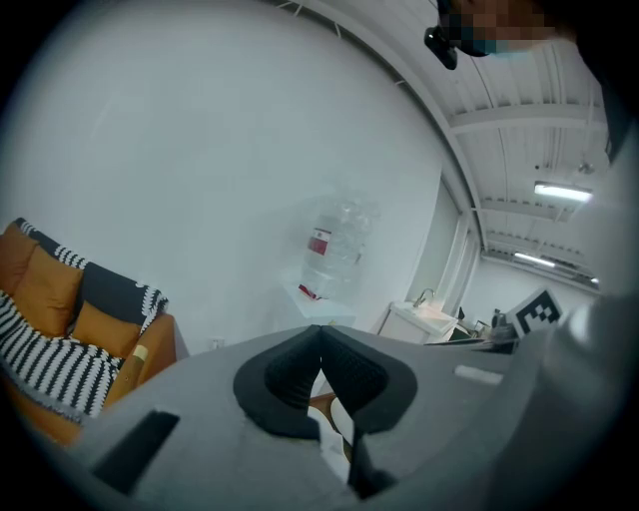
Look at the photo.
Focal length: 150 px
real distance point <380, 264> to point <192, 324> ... 126.6 cm
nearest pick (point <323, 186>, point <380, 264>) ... point <323, 186>
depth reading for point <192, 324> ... 60.7 cm
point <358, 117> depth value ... 76.3 cm
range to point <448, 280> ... 223.9 cm
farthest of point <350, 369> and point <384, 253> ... point <384, 253>
